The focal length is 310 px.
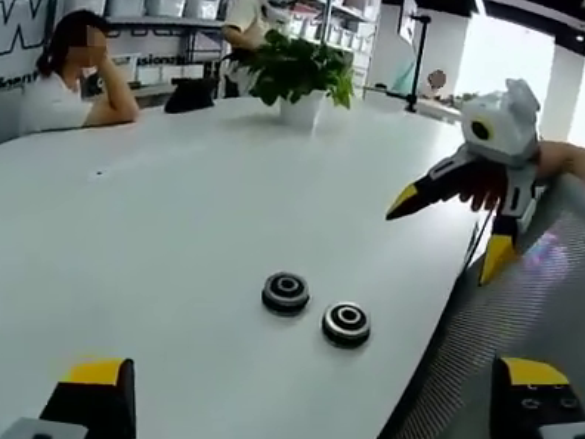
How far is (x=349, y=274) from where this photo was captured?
34.7cm

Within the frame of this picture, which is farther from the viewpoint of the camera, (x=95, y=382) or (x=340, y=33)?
(x=340, y=33)

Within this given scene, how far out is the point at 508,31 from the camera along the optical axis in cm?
372.5

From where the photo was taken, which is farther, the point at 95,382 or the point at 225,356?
the point at 225,356

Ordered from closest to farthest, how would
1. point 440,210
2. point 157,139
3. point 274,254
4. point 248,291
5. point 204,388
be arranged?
point 204,388 < point 248,291 < point 274,254 < point 440,210 < point 157,139

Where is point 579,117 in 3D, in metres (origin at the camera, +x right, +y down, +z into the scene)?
(4.790, -1.773, 3.376)

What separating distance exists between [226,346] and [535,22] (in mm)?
6201

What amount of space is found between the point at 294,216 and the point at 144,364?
0.963 ft

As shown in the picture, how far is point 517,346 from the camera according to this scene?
179 millimetres

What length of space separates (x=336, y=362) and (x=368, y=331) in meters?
0.042

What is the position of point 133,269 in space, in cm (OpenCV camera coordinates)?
(-17.6, 5.4, 31.1)

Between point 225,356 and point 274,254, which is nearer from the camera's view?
point 225,356

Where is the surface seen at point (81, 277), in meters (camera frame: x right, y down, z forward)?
(-0.236, 0.062, 0.286)

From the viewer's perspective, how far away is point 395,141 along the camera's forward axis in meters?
0.994

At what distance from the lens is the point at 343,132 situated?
0.998m

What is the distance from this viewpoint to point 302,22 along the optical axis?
10.772 ft

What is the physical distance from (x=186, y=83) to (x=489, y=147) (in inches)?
41.40

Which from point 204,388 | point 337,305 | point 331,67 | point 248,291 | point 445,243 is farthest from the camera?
point 331,67

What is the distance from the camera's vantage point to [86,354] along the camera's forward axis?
20.8cm

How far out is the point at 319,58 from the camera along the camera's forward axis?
86.4 centimetres

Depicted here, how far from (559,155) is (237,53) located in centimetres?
153.3

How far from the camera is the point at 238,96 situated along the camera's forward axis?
1563mm
